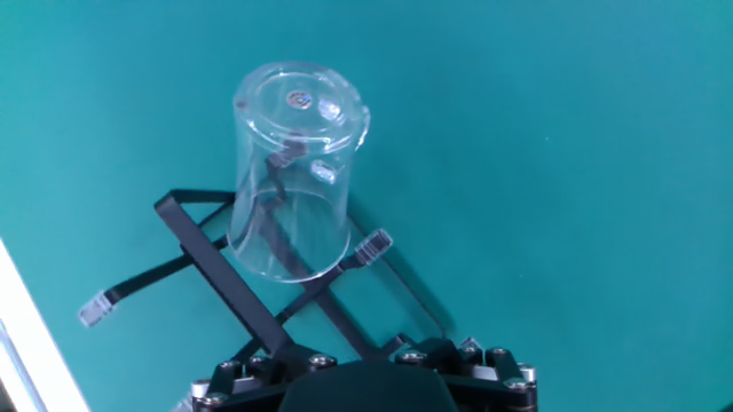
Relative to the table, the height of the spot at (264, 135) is 0.151 metres.
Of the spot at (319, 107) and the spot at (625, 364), the spot at (625, 364) is lower.
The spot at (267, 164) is 0.133 metres above the table.
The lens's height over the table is 0.436 metres.
